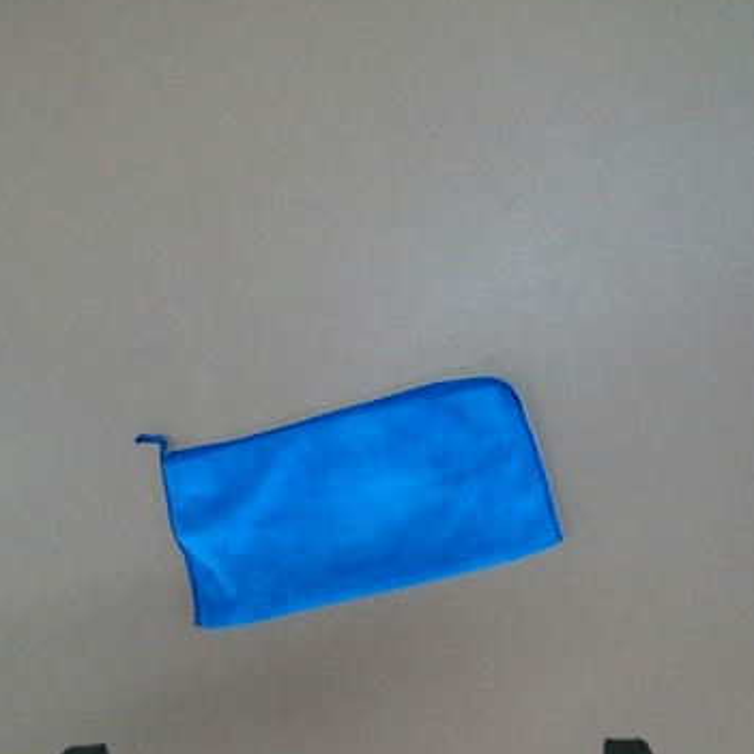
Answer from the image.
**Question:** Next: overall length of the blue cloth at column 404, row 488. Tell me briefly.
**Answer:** I'd put the blue cloth at column 404, row 488 at 0.294 meters.

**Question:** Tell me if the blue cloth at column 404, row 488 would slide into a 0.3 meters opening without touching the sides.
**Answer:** Yes.

